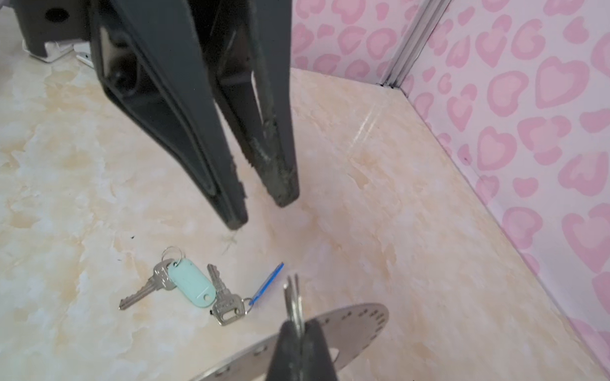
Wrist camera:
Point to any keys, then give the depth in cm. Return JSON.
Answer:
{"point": [188, 284], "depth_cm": 29.8}
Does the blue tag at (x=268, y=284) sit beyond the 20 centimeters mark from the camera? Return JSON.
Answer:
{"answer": true}
